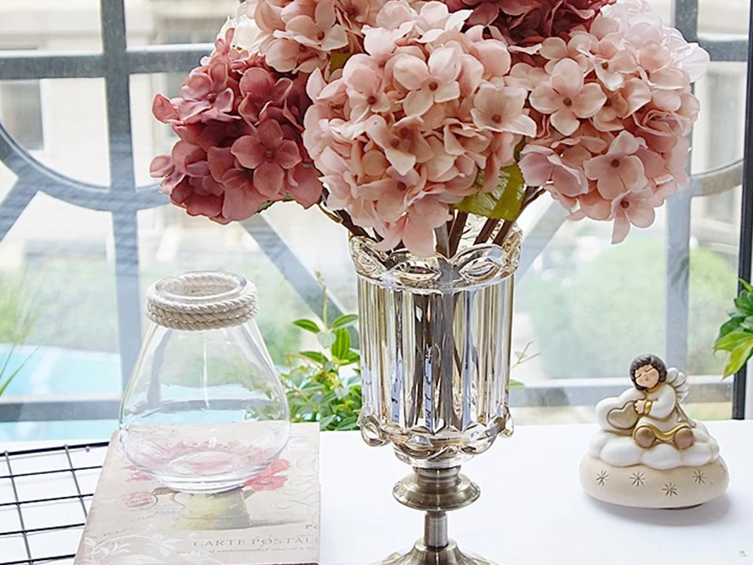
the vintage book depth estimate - 140 centimetres
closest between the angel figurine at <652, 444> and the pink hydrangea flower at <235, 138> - the pink hydrangea flower
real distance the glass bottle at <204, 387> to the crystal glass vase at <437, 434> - 21 centimetres
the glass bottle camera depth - 151 centimetres
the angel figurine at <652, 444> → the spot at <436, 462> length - 27 centimetres
